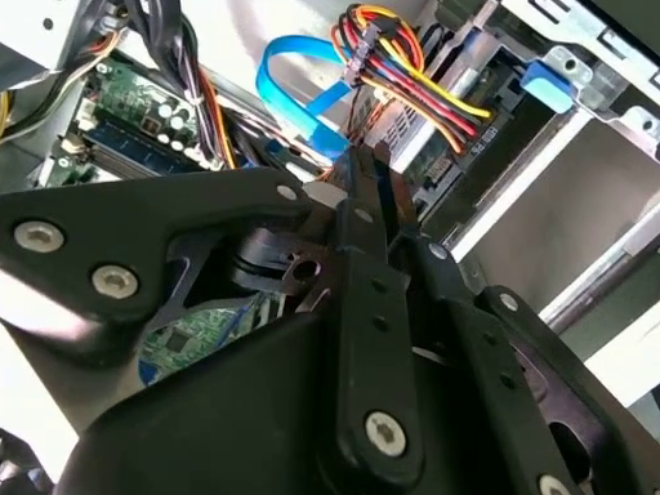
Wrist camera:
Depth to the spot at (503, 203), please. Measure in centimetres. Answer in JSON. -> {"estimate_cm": 18.7}
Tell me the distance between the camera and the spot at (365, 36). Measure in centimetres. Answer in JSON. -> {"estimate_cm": 16.1}
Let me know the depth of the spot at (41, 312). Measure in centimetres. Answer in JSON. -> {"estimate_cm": 6.7}
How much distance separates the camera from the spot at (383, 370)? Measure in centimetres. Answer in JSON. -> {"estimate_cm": 7.7}
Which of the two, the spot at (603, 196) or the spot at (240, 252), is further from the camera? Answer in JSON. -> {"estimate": "spot at (603, 196)"}
